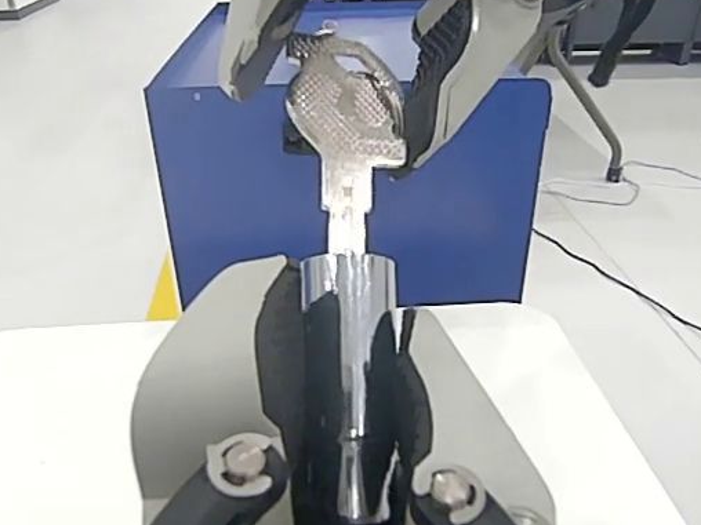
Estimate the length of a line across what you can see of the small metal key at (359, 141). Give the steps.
Physical size ≈ 2.0 cm
Edge pixels: (310, 146), (404, 137)
Size in the image = sqrt((404 - 310)^2 + (146 - 137)^2) = 94 px
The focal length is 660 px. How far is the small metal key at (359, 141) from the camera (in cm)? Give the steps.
Distance = focal length * physical size / size in the image = 660 * 2.0 / 94 = 14.0 cm
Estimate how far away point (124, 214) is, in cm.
234.1
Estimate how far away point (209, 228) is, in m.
0.714
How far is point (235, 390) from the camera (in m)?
0.098
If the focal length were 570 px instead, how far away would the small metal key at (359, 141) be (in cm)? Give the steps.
Distance = focal length * physical size / size in the image = 570 * 2.0 / 94 = 12.1 cm
